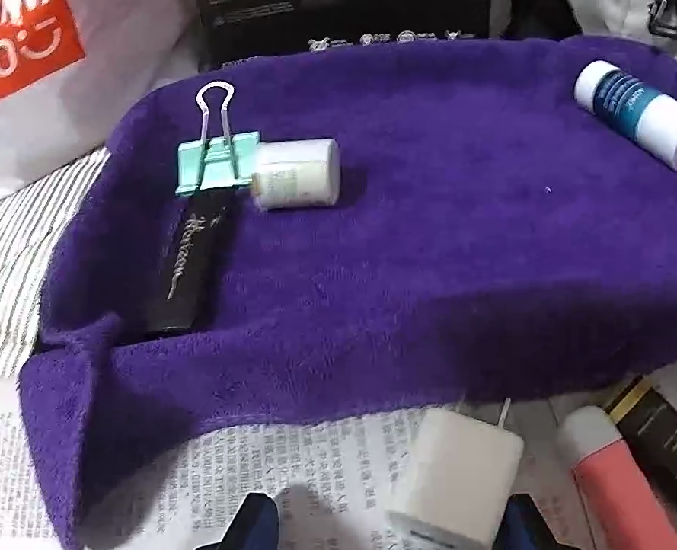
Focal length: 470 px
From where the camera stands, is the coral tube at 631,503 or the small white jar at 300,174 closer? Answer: the coral tube
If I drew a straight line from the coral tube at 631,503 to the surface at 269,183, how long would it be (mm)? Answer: about 166 millimetres
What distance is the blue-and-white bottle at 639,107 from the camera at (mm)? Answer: about 203 millimetres
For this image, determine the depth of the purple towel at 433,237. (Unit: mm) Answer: about 178 millimetres
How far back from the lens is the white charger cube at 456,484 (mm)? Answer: about 93 millimetres
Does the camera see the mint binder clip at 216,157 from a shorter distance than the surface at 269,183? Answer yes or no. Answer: no
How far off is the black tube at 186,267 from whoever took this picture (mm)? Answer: about 170 millimetres
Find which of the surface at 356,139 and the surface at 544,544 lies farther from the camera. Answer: the surface at 356,139
